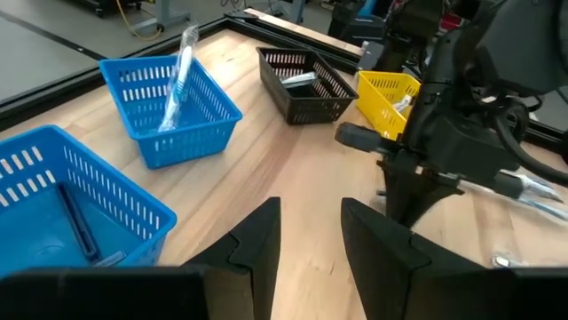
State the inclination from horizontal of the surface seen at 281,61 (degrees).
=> roughly 72°
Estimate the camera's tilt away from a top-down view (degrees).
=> roughly 48°
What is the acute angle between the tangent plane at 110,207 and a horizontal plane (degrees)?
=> roughly 80°
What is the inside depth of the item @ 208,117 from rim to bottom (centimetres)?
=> roughly 5.9 cm
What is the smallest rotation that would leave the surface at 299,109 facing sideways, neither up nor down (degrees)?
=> roughly 9°
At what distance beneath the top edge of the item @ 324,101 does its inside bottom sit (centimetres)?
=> roughly 4.8 cm
